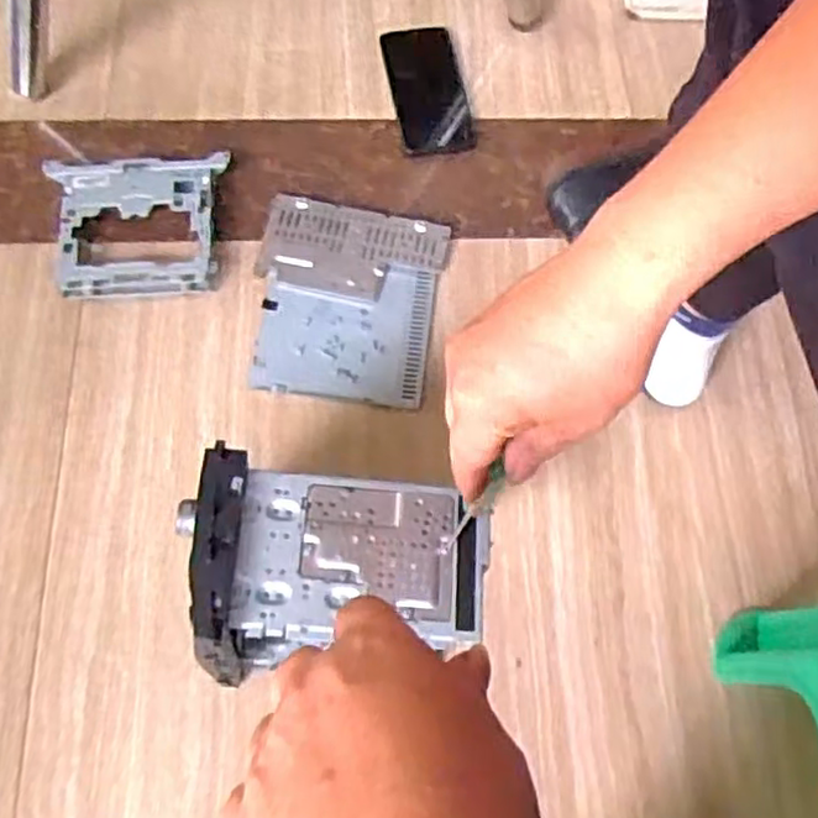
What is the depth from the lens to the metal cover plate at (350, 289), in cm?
75.5
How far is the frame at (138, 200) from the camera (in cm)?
76.7
